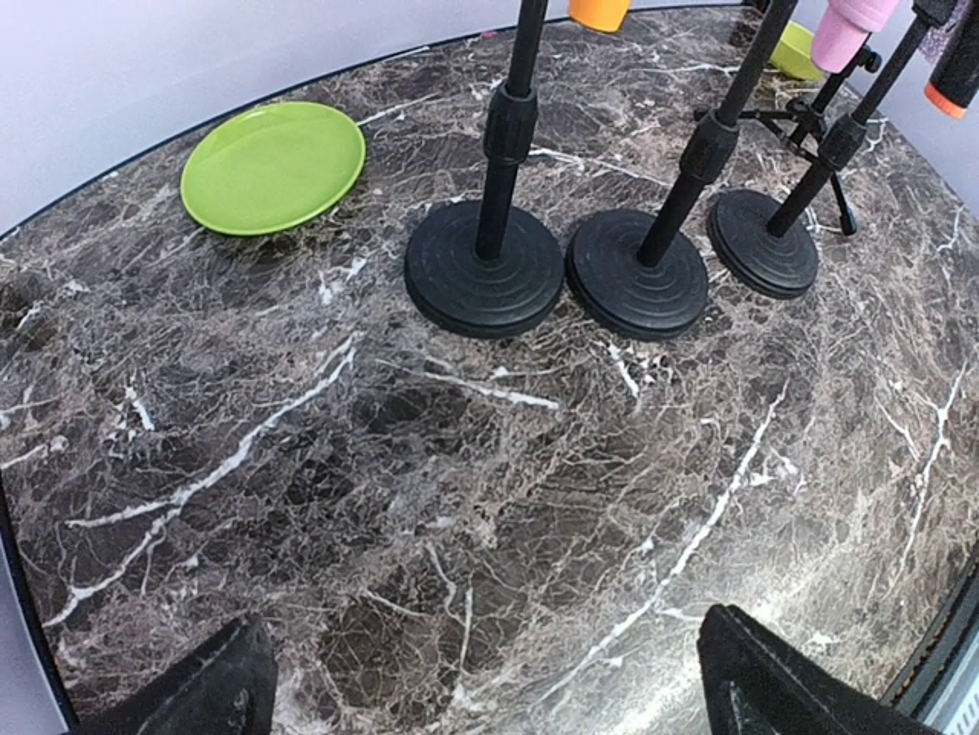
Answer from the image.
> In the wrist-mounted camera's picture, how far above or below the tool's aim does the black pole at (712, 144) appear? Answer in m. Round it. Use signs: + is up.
0.10
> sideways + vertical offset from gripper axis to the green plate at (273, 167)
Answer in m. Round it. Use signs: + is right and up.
-0.17, 0.08
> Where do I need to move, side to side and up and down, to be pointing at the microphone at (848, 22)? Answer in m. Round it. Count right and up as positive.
0.17, 0.17
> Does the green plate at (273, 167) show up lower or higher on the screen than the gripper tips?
Higher.
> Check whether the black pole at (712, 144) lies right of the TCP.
Yes.
